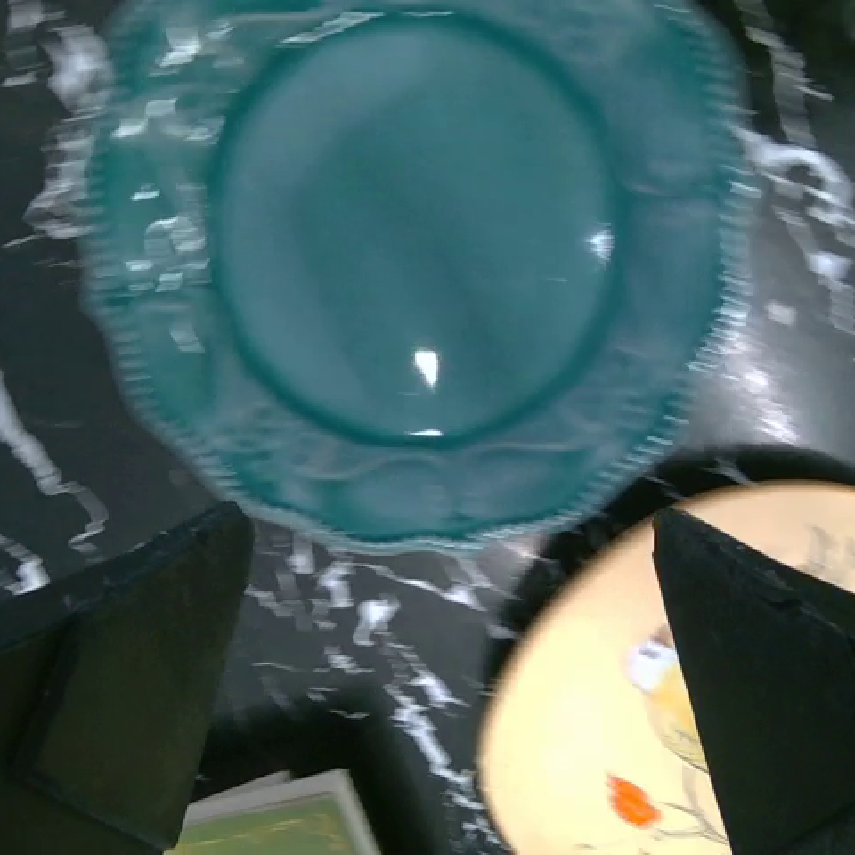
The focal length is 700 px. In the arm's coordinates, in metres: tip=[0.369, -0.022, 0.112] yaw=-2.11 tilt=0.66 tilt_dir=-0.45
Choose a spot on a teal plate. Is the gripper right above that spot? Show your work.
Teal plate: pixel (408, 268)
Going straight down, the gripper lands at: (476, 436)
Error right in the picture ≈ -0.023 m
Error up in the picture ≈ 0.056 m
Picture right, in the arm's axes = (cos(yaw), sin(yaw)) = (cos(-2.11), sin(-2.11)) = (-0.513, -0.858)
Picture up, in the arm's axes = (-sin(yaw), cos(yaw)) = (0.858, -0.513)
Move = error right * picture right + error up * picture up = -0.023 * (-0.513, -0.858) + 0.056 * (0.858, -0.513) = (0.060, -0.009) m
New position = tip + move = (0.369, -0.022) + (0.060, -0.009) = (0.429, -0.031) m
Distance to move = sqrt(0.060^2 + (-0.009)^2) = 0.061 m
Lined up (within 0.02 m)? 0.061 >= 0.02, so no
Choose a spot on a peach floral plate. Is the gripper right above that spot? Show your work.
Peach floral plate: pixel (583, 731)
Going straight down, the gripper lands at: (476, 436)
Error right in the picture ≈ 0.042 m
Error up in the picture ≈ -0.111 m
Picture right, in the arm's axes = (cos(yaw), sin(yaw)) = (cos(-2.11), sin(-2.11)) = (-0.513, -0.858)
Picture up, in the arm's axes = (-sin(yaw), cos(yaw)) = (0.858, -0.513)
Move = error right * picture right + error up * picture up = 0.042 * (-0.513, -0.858) + (-0.111) * (0.858, -0.513) = (-0.117, 0.021) m
New position = tip + move = (0.369, -0.022) + (-0.117, 0.021) = (0.252, -0.001) m
Distance to move = sqrt((-0.117)^2 + 0.021^2) = 0.119 m
Lined up (within 0.02 m)? 0.119 >= 0.02, so no
